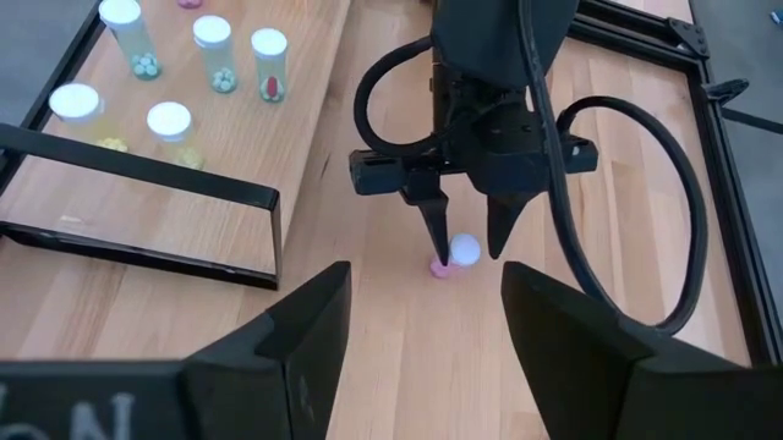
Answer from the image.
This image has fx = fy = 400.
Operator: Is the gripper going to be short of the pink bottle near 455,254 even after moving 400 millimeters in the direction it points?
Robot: no
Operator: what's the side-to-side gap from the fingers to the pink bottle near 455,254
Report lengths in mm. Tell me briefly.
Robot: 42 millimeters right, roughly.
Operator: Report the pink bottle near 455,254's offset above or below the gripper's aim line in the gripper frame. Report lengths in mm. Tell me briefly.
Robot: It's 86 millimeters down.
